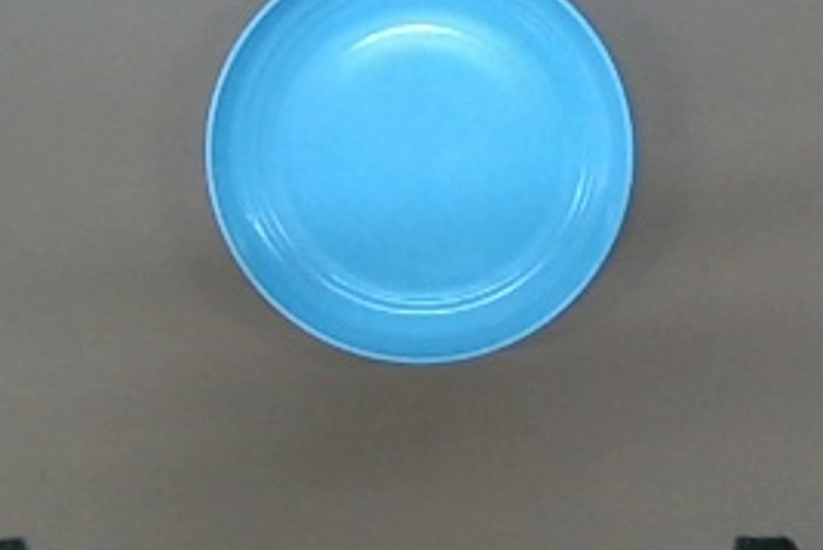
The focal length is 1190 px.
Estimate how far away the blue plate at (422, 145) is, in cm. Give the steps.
Physical size ≈ 19.6 cm
Opposite edges: (207, 152), (631, 152)
Apparent size = 631 - 207 = 424 px
Distance from the camera = focal length × physical size / apparent size = 1190 × 19.6 / 424 = 55.0 cm
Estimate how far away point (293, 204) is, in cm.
56.9
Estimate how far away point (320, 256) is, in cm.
57.2
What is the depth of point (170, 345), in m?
0.59
